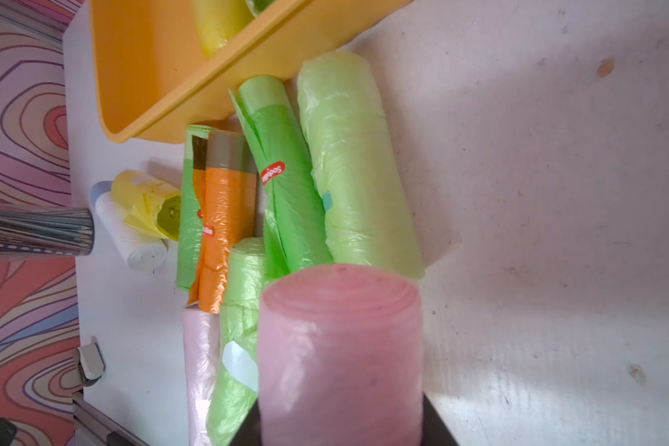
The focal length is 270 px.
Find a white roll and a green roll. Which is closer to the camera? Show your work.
White roll: pixel (141, 249), depth ≈ 32.7 cm
Green roll: pixel (368, 222), depth ≈ 15.2 cm
Depths: 15.2 < 32.7
Answer: green roll
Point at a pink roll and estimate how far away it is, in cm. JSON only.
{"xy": [321, 382], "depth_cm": 5.7}
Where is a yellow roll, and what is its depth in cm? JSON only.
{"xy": [151, 200], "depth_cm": 28.0}
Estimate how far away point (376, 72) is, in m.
0.192
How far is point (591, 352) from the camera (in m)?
0.135
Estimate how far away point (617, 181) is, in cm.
12.9
